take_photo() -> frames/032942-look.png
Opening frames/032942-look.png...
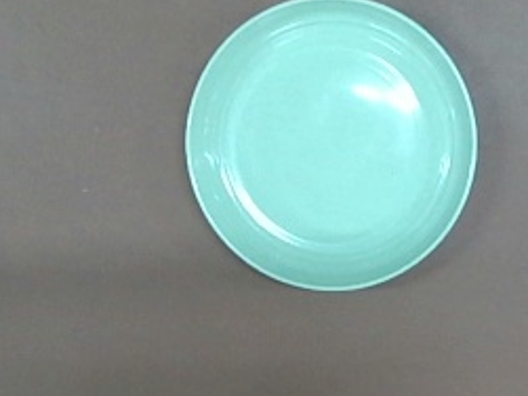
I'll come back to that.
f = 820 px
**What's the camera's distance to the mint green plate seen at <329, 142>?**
57.2 cm

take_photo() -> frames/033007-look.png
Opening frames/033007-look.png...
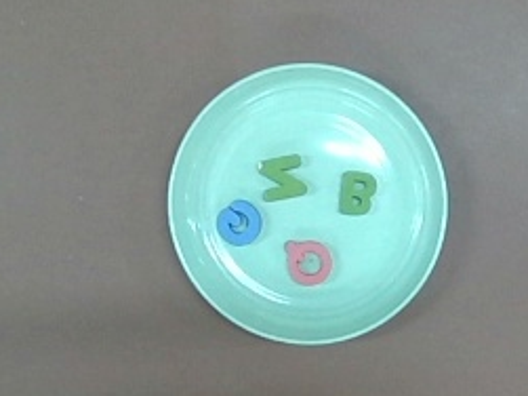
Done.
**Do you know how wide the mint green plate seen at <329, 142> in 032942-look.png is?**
19.9 cm

